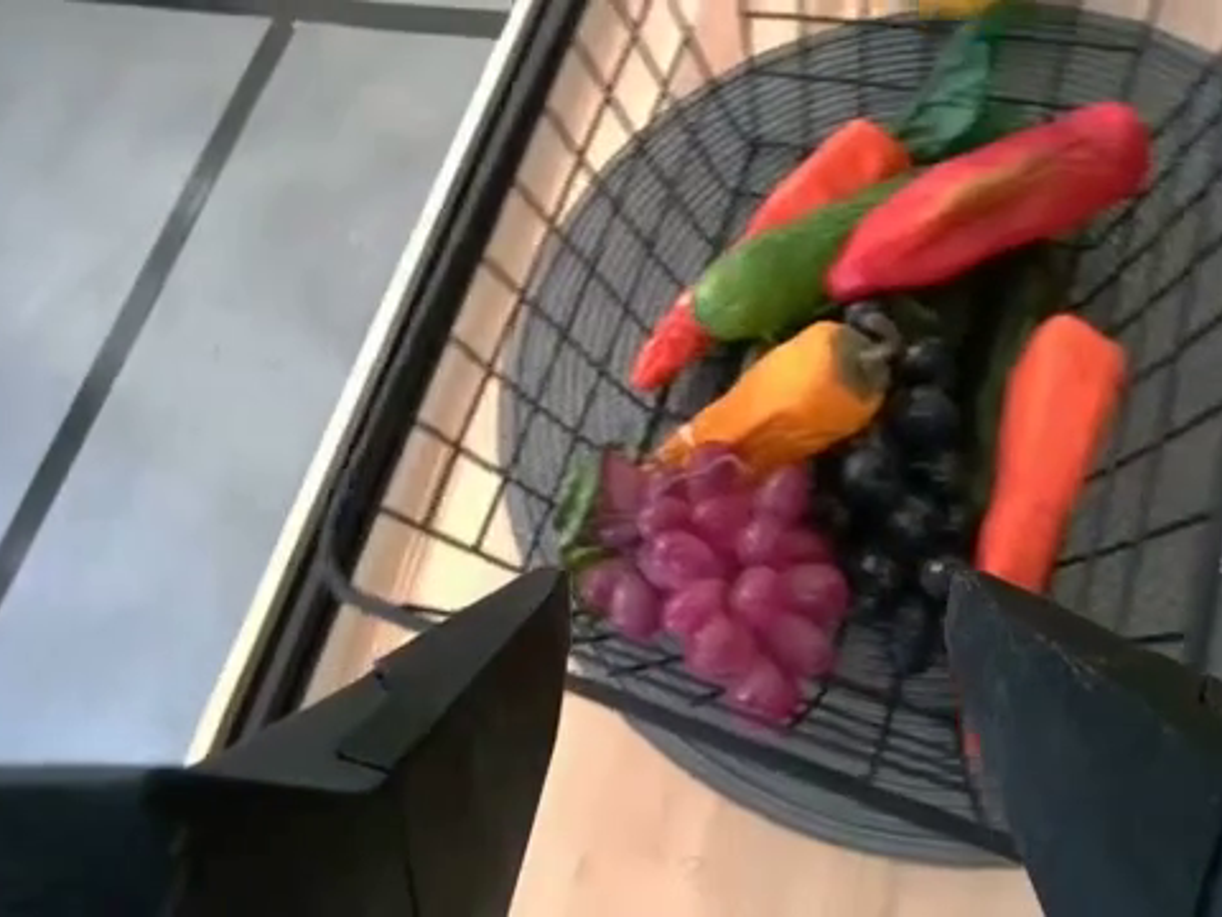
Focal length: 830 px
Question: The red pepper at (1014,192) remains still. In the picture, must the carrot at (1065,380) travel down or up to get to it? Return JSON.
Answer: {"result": "up"}

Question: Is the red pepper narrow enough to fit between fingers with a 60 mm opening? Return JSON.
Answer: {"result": true}

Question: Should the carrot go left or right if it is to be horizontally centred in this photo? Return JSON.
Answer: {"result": "left"}

